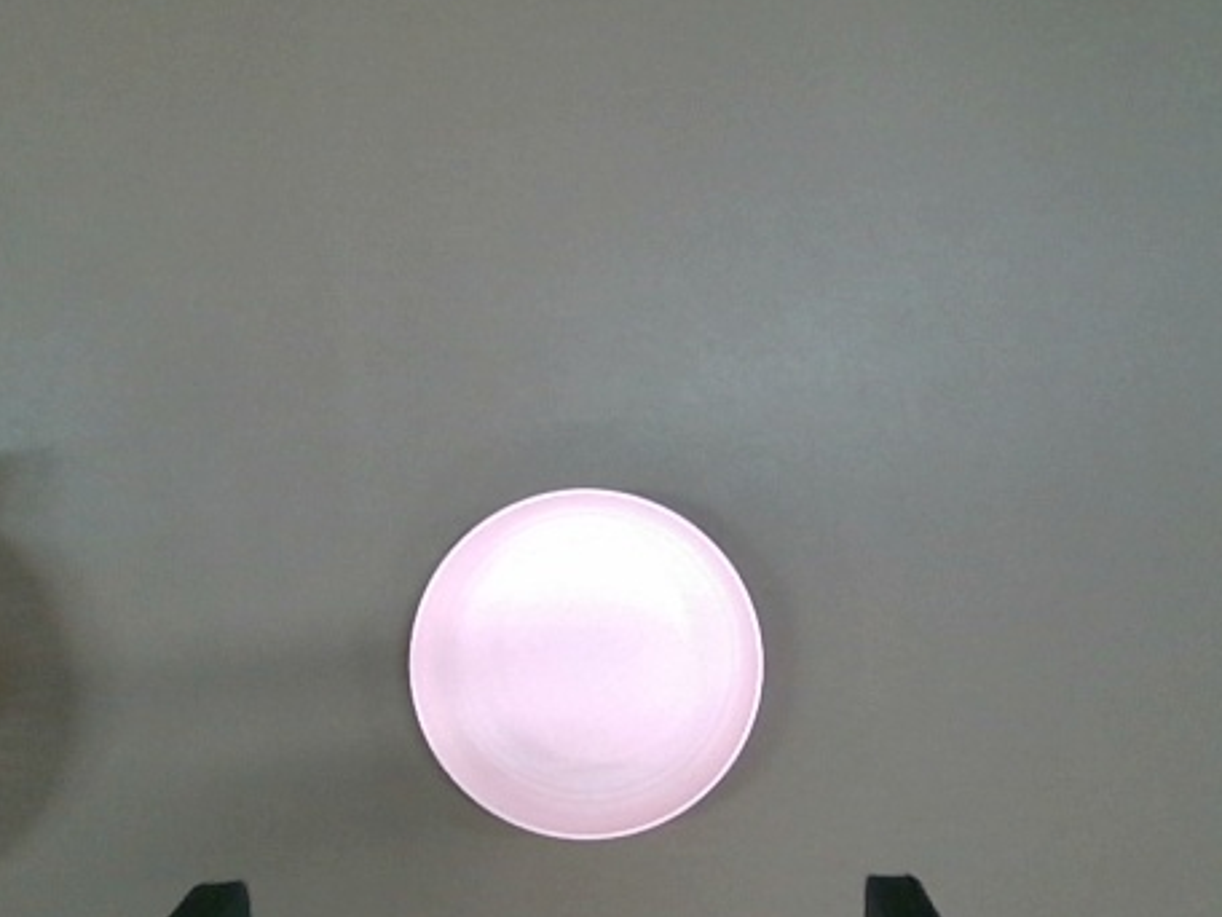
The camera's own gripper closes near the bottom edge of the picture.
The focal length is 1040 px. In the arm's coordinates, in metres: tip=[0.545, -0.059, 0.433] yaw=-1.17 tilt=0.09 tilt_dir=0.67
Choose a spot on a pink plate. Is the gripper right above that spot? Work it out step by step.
Pink plate: at (588, 650)
Spot straight below the gripper: (620, 599)
Offset right in the image ≈ -0.019 m
Offset up in the image ≈ -0.029 m
Image right, in the arm's axes = (cos(yaw), sin(yaw)) = (cos(-1.17), sin(-1.17)) = (0.390, -0.921)
Image up, in the arm's axes = (-sin(yaw), cos(yaw)) = (0.921, 0.390)
Move = offset right * image right + offset up * image up = -0.019 * (0.390, -0.921) + (-0.029) * (0.921, 0.390) = (-0.034, 0.006) m
Goal = tip + move = (0.545, -0.059) + (-0.034, 0.006) = (0.511, -0.053) m
Length of the move = sqrt((-0.034)^2 + 0.006^2) = 0.035 m
Lined up (within 0.02 m)? 0.035 >= 0.02, so no
